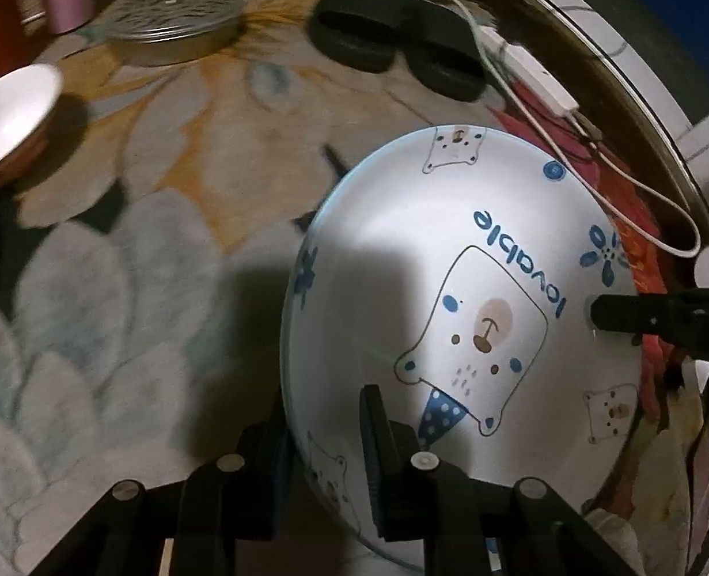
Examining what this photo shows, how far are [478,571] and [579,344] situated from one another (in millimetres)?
152

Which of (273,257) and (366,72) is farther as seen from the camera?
(366,72)

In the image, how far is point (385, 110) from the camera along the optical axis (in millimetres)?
279

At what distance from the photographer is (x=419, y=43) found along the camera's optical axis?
29.7 centimetres

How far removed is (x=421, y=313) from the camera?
0.140 meters

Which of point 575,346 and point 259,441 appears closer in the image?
point 259,441

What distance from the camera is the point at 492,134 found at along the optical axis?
0.443 feet

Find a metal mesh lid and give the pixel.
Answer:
[174, 19]

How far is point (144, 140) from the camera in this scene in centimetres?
19.8

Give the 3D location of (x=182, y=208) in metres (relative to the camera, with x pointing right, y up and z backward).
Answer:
(-0.102, 0.049, -0.191)

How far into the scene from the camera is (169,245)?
0.181m

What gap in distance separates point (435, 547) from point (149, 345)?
0.165 m

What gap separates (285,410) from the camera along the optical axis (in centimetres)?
9.3

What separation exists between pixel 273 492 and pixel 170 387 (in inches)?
4.60

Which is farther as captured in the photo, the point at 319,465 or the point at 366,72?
the point at 366,72

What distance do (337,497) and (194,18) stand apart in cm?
33.6

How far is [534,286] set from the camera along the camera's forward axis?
0.160m

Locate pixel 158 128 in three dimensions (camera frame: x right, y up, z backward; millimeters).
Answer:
(-136, 115, -205)
